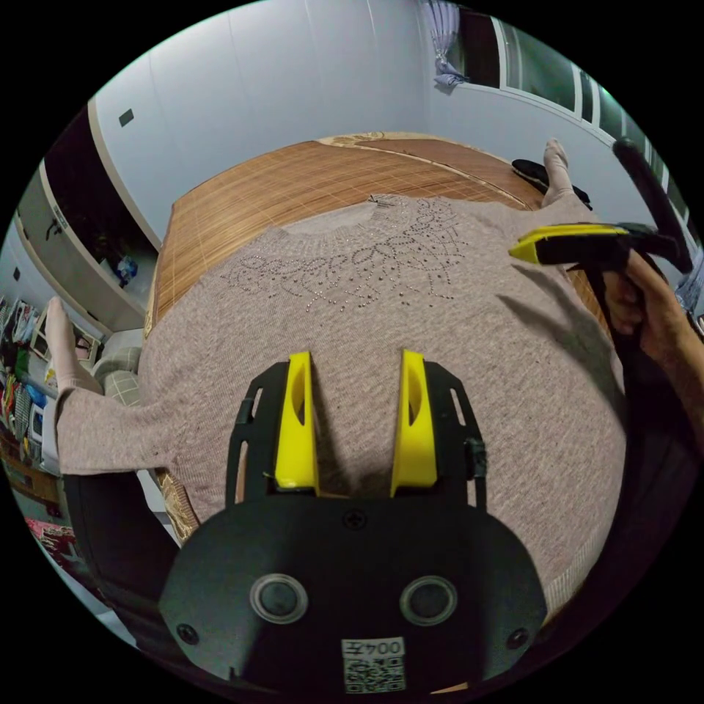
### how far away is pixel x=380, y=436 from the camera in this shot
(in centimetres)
16.4

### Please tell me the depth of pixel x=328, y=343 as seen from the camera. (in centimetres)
20.3

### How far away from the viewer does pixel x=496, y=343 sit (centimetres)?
19.4

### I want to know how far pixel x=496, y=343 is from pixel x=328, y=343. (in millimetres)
180

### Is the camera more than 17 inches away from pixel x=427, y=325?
nope

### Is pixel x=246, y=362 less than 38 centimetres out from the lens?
yep

